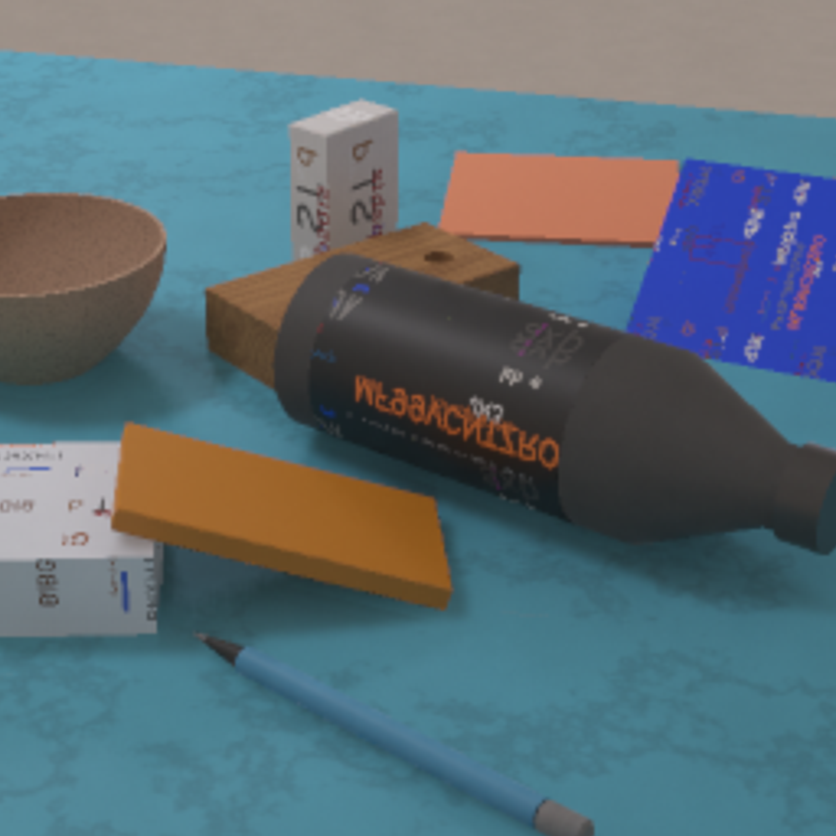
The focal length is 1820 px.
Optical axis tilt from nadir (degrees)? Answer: About 62 deg
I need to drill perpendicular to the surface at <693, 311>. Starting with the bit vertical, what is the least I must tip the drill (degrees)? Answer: About 33 deg
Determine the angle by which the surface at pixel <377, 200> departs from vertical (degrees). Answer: About 0 deg
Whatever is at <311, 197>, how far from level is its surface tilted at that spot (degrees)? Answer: About 90 deg
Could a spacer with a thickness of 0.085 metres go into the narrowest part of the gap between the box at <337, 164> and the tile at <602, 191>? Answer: No
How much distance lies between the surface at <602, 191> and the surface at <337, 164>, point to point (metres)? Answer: About 0.172 metres
